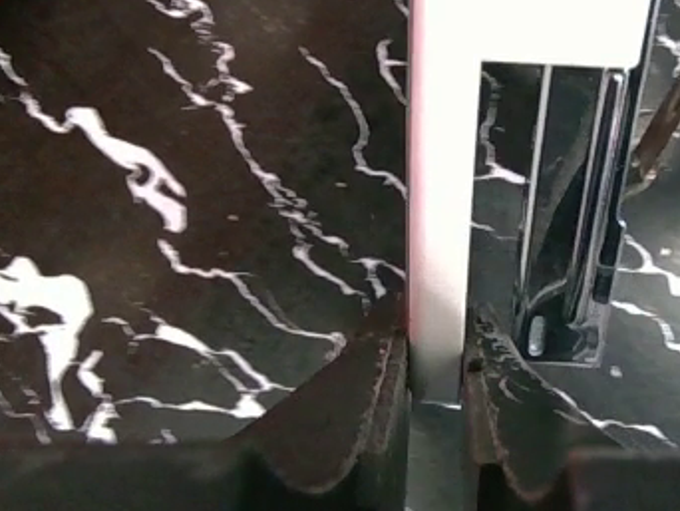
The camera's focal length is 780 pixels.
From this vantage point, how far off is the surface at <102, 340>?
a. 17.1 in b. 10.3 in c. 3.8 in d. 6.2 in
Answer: b
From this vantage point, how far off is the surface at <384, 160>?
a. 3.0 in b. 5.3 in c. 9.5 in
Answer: c
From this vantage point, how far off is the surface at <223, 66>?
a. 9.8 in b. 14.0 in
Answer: a
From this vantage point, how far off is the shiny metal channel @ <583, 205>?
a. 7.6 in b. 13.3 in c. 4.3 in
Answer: c
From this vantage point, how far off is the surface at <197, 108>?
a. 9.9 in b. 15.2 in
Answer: a
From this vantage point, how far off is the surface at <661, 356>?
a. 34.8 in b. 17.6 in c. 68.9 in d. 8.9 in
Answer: d
